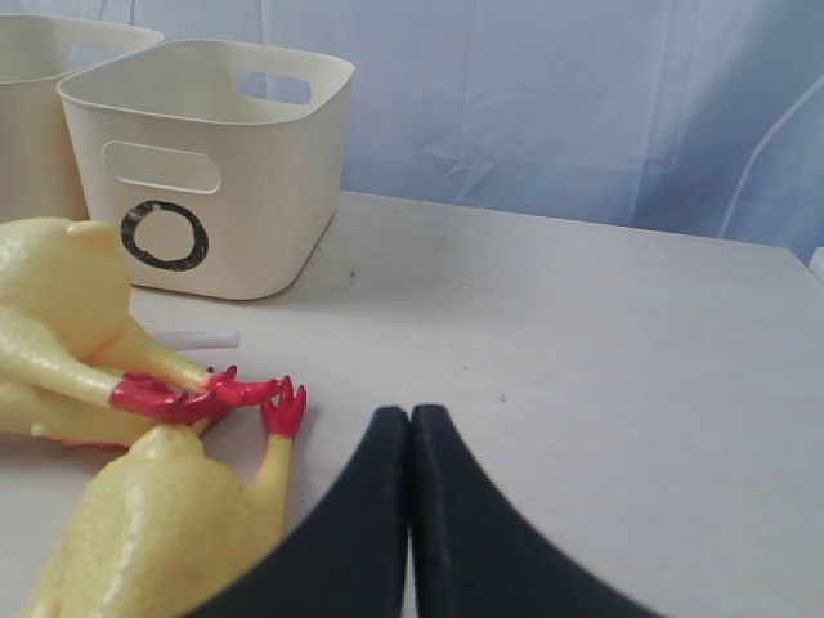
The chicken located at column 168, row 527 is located 15.1cm from the end effector's fingertips.
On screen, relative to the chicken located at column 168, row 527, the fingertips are higher.
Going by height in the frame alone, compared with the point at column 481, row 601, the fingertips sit higher.
